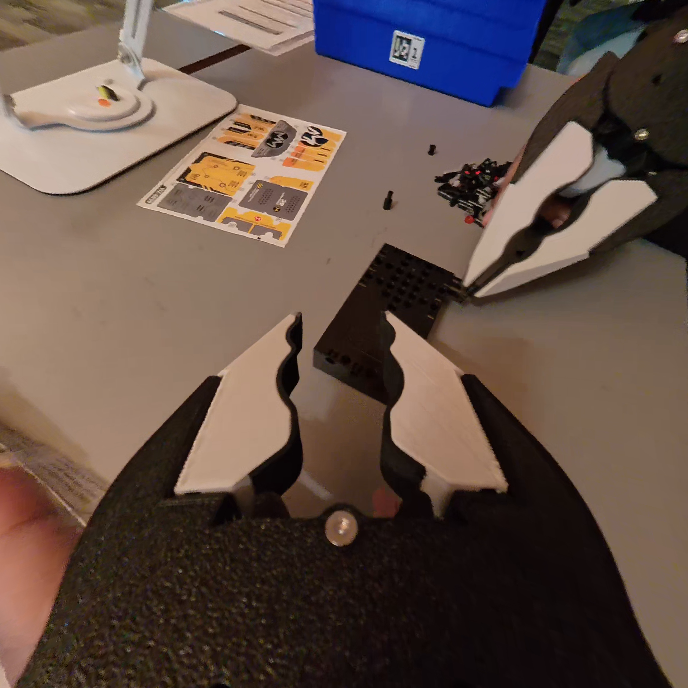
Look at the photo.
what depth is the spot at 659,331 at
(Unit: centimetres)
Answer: 23.2 cm
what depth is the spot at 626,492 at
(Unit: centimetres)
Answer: 17.0 cm
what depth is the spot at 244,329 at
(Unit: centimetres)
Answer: 19.5 cm
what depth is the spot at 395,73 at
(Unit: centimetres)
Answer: 40.1 cm
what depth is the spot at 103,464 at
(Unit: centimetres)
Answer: 14.9 cm
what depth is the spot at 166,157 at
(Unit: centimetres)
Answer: 27.4 cm
